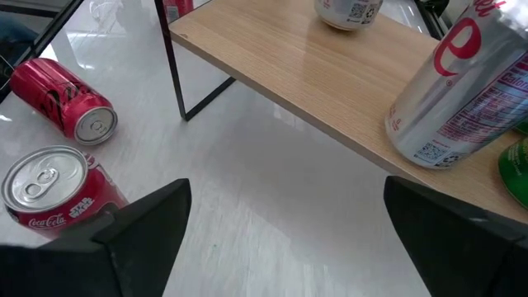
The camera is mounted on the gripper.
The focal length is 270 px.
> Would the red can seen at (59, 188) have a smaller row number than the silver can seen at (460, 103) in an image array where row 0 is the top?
no
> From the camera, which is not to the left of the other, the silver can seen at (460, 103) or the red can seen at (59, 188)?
the silver can
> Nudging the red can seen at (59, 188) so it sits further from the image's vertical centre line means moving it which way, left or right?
left
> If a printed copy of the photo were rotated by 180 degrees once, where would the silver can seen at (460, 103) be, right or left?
left
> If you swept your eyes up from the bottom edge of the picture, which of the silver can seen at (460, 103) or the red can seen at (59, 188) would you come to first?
the red can
